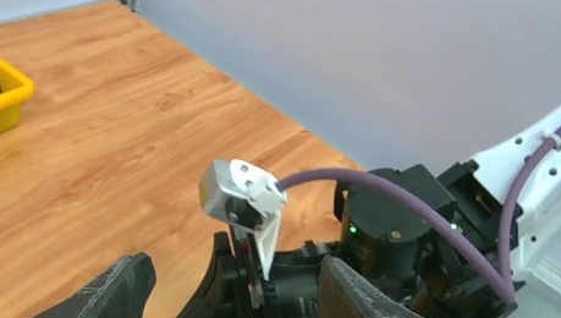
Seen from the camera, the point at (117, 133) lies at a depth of 70.4 centimetres.
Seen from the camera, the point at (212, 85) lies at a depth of 88.7 centimetres.
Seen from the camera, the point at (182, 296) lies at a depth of 54.0 centimetres.
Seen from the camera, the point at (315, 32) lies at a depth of 89.7 centimetres.
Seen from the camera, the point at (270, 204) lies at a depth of 33.4 centimetres.
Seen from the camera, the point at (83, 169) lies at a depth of 62.8 centimetres.
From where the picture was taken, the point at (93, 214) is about 58.0 centimetres away.
